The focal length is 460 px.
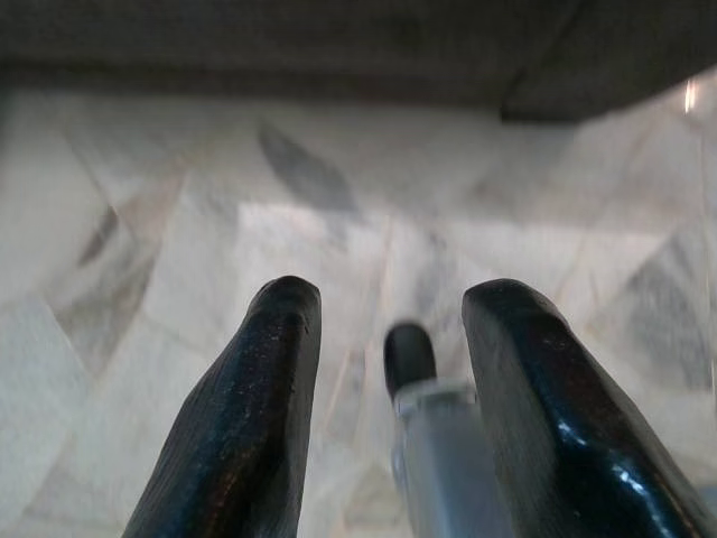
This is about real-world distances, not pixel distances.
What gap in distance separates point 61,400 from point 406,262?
552 millimetres

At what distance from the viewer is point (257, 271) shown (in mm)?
675

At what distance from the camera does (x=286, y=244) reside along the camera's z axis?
677mm

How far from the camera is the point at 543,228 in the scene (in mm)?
665

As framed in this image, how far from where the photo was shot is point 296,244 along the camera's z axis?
67.6 cm

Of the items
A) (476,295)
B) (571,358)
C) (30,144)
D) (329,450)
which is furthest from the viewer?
(30,144)

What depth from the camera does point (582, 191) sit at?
0.671 m

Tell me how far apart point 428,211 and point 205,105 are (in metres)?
0.400

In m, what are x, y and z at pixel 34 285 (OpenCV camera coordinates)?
(-0.505, 0.029, 0.691)

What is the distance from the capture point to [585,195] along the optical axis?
2.197ft

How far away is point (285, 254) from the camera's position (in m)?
0.676

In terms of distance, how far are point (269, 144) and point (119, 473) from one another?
53.8 cm

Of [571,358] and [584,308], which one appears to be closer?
[571,358]

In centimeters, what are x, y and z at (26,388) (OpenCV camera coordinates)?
(-50.4, 18.3, 67.4)

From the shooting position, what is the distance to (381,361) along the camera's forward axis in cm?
65.2

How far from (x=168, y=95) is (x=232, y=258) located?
312 millimetres

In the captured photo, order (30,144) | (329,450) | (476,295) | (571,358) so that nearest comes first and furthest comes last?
(571,358), (476,295), (329,450), (30,144)

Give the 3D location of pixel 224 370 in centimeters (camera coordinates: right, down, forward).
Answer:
(-2.0, 1.5, 6.5)

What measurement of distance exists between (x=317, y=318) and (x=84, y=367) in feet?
2.363

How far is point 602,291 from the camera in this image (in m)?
0.654

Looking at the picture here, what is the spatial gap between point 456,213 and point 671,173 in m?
0.325

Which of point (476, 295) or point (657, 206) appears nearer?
point (476, 295)
